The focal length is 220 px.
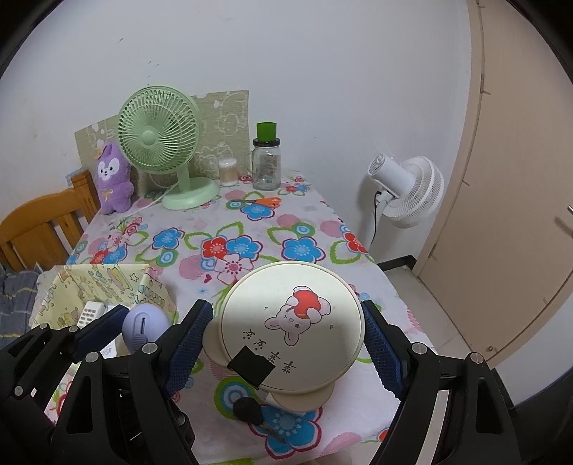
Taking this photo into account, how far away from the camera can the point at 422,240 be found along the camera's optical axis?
47.23 inches

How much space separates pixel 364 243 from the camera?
1076 millimetres

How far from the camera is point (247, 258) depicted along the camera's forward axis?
0.389 m

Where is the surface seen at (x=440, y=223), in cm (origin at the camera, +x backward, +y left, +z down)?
(-104.3, -90.6, -12.3)

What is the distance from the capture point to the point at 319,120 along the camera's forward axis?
637 millimetres

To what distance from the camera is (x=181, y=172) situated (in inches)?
20.41

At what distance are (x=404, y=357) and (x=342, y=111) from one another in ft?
2.506

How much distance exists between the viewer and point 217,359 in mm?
91

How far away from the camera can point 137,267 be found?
9.21 inches

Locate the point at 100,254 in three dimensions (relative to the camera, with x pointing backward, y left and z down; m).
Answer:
(-0.379, 0.426, 0.023)

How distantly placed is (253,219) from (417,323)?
38.7cm

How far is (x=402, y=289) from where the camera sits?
4.030ft

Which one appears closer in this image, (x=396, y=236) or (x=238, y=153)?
(x=238, y=153)

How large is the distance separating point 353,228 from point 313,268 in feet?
3.037

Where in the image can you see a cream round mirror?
(290, 326)

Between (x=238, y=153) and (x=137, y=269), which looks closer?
(x=137, y=269)

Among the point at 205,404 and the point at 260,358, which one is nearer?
the point at 260,358

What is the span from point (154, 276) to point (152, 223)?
302mm
